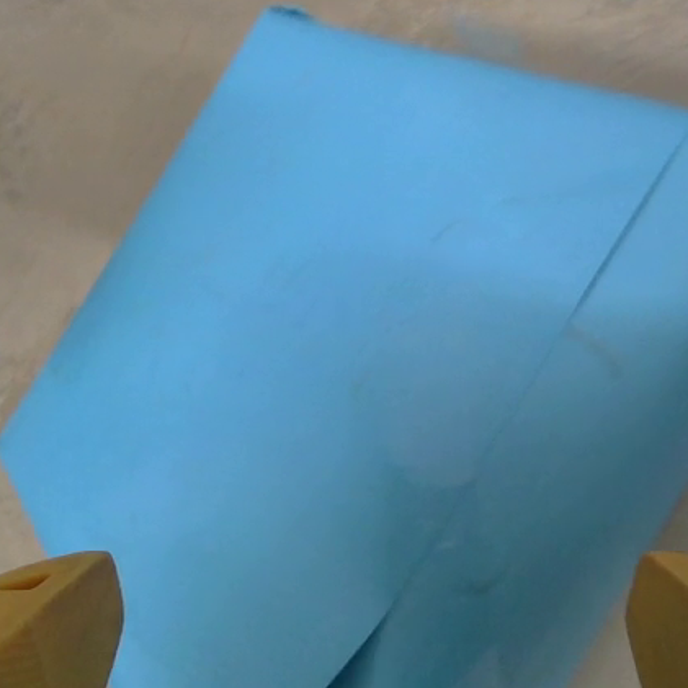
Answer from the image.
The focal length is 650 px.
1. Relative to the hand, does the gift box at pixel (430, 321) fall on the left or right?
Right
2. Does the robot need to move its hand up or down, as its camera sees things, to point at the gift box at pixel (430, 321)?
Up
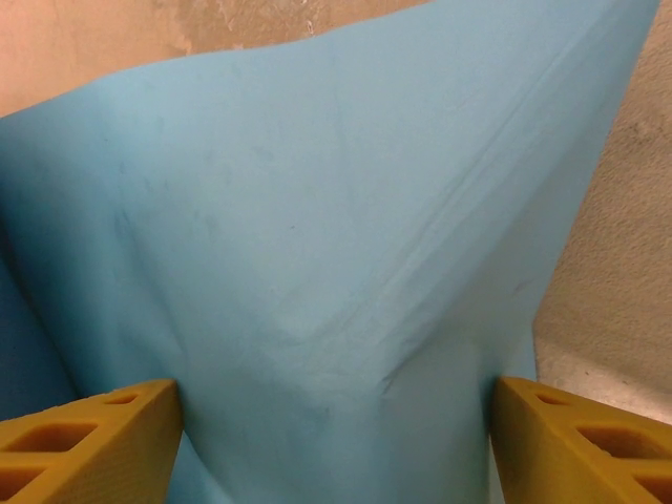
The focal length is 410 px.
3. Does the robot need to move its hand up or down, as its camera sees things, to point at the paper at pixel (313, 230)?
Up
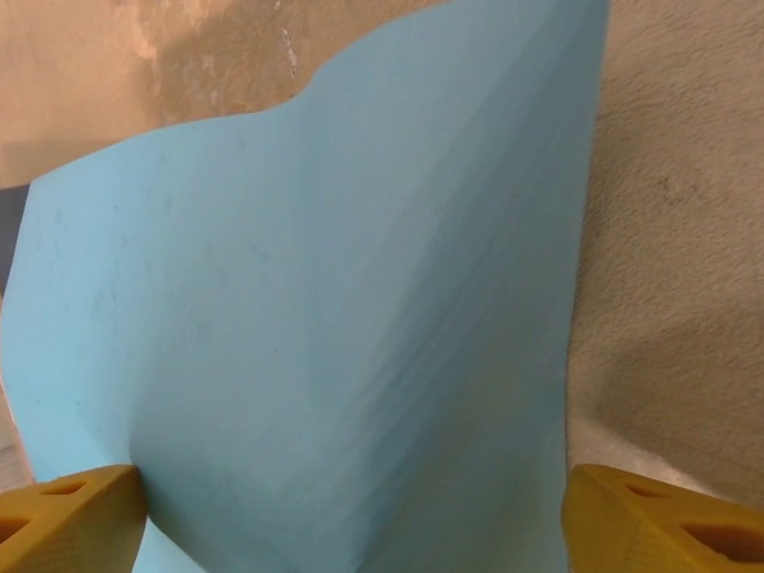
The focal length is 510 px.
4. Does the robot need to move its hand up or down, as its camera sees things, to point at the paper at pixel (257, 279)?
Up
